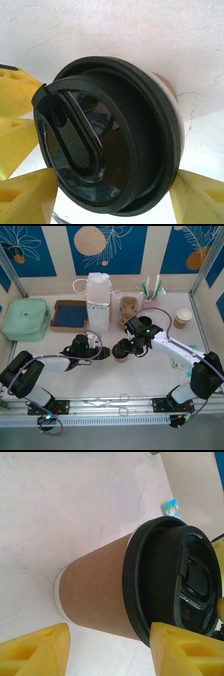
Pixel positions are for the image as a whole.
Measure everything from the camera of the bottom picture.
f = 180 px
- the kraft-brown cup at pixel 97,592 forward offset from the gripper tips along the approach axis: 1.2 in
- alignment offset from the tool axis to the kraft-brown cup at pixel 97,592: Left: 0.3 in, up: 0.1 in
